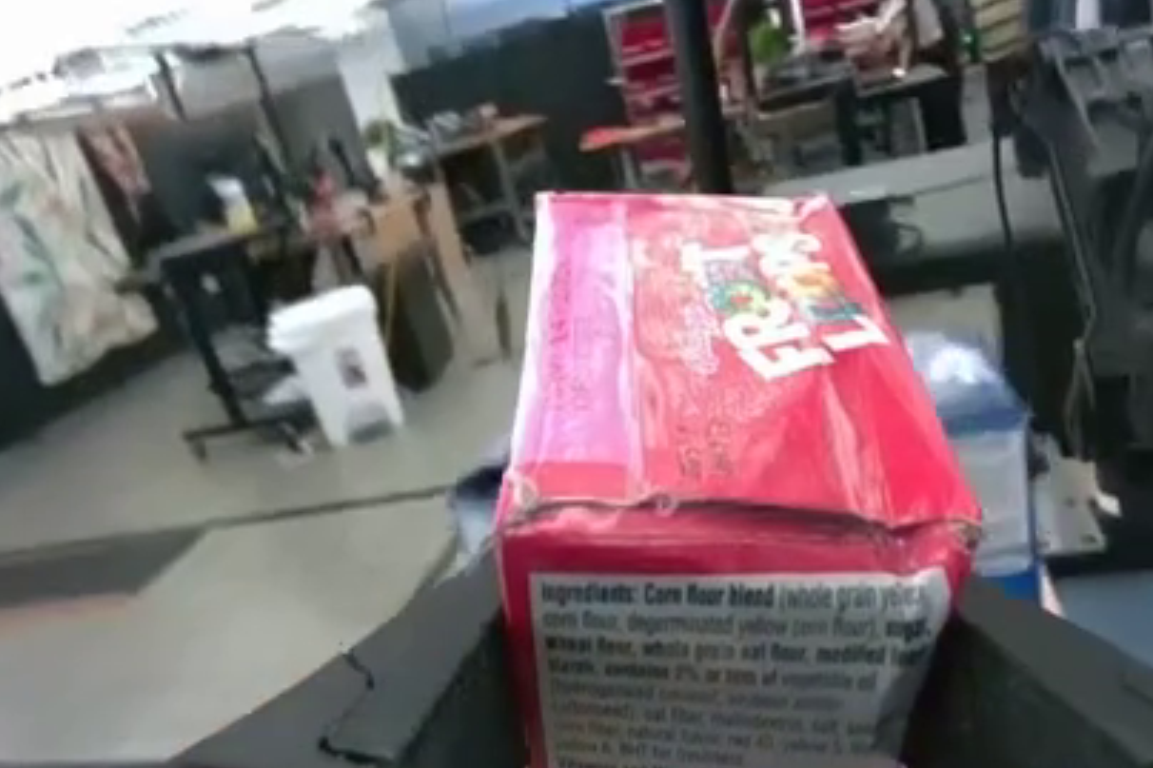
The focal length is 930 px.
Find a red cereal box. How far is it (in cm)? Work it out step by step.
Pixel: (740, 509)
Edge pixels: (500, 556), (968, 556)
Span in the image = 968 - 500 = 468 px
Real span ~ 4.2 cm
Distance = focal length * real span / span in the image = 930 * 4.2 / 468 = 8.3 cm
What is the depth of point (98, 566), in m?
3.585
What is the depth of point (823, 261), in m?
0.112
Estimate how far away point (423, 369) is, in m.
4.529
